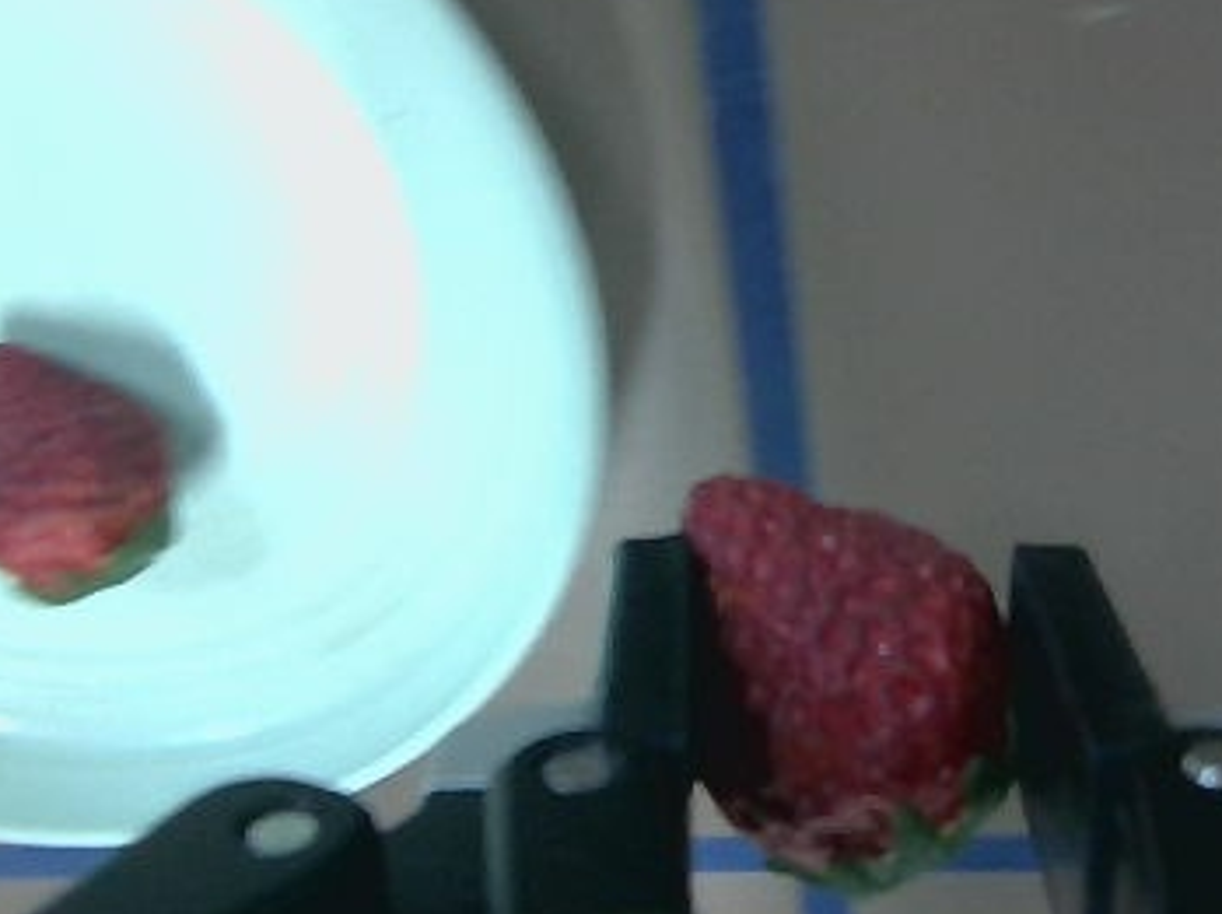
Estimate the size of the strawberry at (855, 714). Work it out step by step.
True size ≈ 3.3 cm
Edge pixels: (838, 510), (870, 890)
Apparent size = √((870 - 838)² + (890 - 510)²) = 381 px
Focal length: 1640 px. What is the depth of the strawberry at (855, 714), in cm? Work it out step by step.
Distance = focal length × true size / apparent size = 1640 × 3.3 / 381 = 14.2 cm
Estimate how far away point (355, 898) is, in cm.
10.3
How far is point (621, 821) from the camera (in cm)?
10.7
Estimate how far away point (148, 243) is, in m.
0.24
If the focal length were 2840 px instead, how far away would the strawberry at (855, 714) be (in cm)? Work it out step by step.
Distance = focal length × true size / apparent size = 2840 × 3.3 / 381 = 24.6 cm
